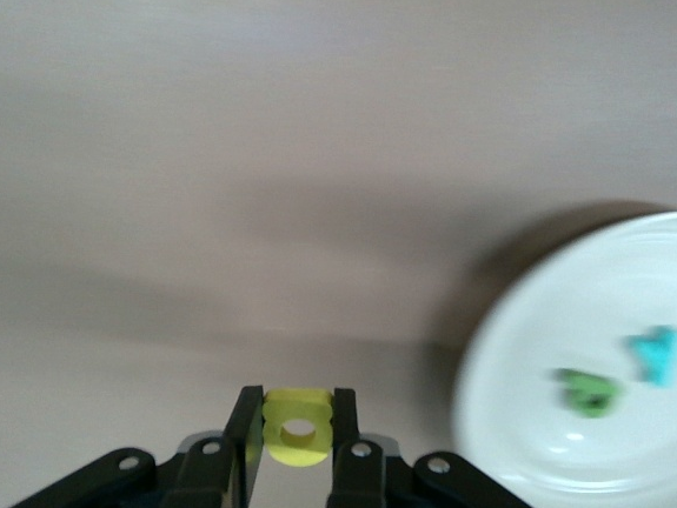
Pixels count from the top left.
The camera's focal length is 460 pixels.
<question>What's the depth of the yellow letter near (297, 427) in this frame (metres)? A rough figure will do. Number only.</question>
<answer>0.16</answer>
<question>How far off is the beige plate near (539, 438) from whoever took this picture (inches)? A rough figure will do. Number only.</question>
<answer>10</answer>
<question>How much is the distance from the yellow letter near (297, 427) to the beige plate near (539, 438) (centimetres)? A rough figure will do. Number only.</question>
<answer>17</answer>
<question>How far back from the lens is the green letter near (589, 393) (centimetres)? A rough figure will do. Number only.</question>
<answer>25</answer>
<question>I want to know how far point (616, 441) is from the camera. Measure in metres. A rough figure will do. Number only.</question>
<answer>0.27</answer>
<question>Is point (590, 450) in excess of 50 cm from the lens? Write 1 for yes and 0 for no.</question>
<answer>0</answer>
